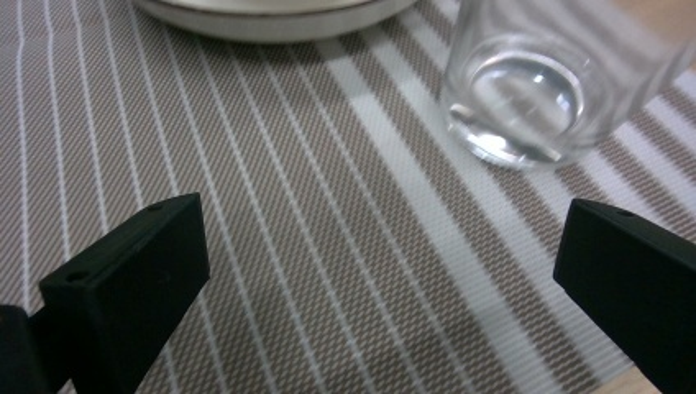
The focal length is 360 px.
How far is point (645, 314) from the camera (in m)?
0.067
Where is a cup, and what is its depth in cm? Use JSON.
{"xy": [562, 63], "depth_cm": 16.2}
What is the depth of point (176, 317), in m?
0.075
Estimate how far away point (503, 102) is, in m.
0.151
